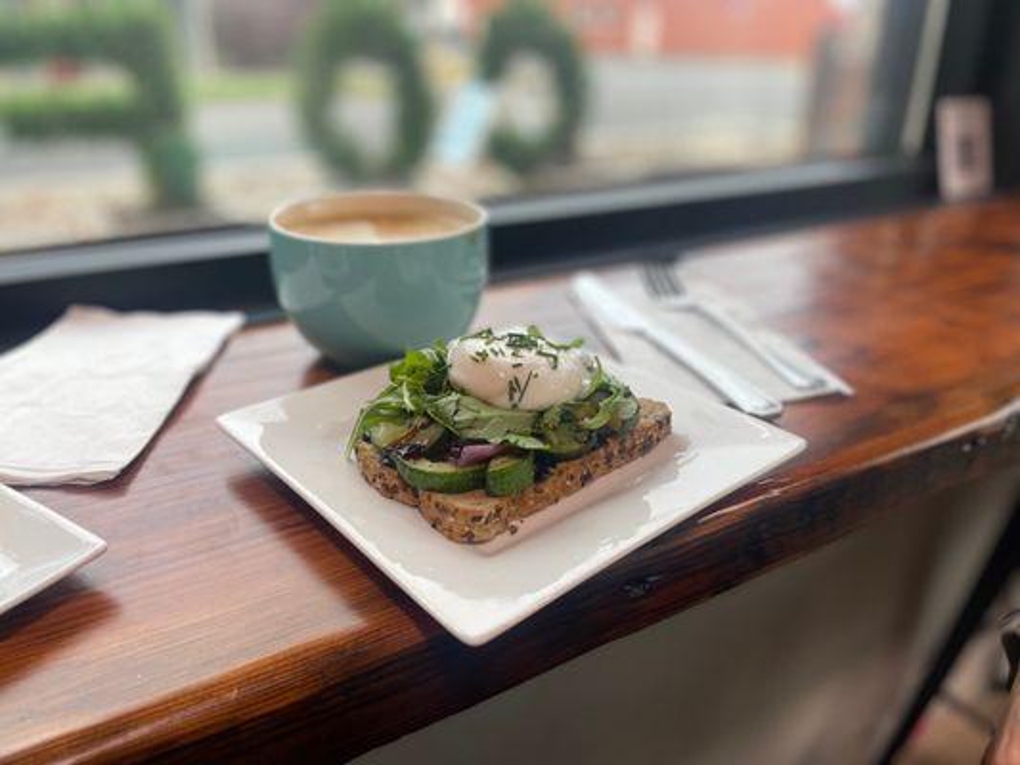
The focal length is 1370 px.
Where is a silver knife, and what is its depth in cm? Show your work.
Location: (672, 347)
Edge pixels: (571, 282), (777, 415)
Size in pixels = √((777 − 571)² + (415 − 282)²) = 245 px
True size ≈ 14.1 cm
Distance from the camera = focal length × true size / size in pixels = 1370 × 14.1 / 245 = 78.8 cm
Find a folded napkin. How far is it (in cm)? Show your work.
Location: (686, 329)
Edge pixels: (517, 303), (846, 383)
Size in pixels = √((846 − 517)² + (383 − 303)²) = 339 px
True size ≈ 19.9 cm
Distance from the camera = focal length × true size / size in pixels = 1370 × 19.9 / 339 = 80.4 cm
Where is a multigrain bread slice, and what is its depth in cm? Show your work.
Location: (536, 498)
Edge pixels: (383, 494), (666, 433)
Size in pixels = √((666 − 383)² + (494 − 433)²) = 289 px
True size ≈ 12.8 cm
Distance from the camera = focal length × true size / size in pixels = 1370 × 12.8 / 289 = 60.7 cm
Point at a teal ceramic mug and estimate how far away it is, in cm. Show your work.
Location: (377, 270)
Edge pixels: (274, 276), (487, 264)
Size in pixels = √((487 − 274)² + (276 − 264)²) = 213 px
True size ≈ 11.3 cm
Distance from the camera = focal length × true size / size in pixels = 1370 × 11.3 / 213 = 72.7 cm
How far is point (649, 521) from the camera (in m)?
0.598
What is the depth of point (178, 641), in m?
0.553
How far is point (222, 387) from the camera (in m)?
0.749
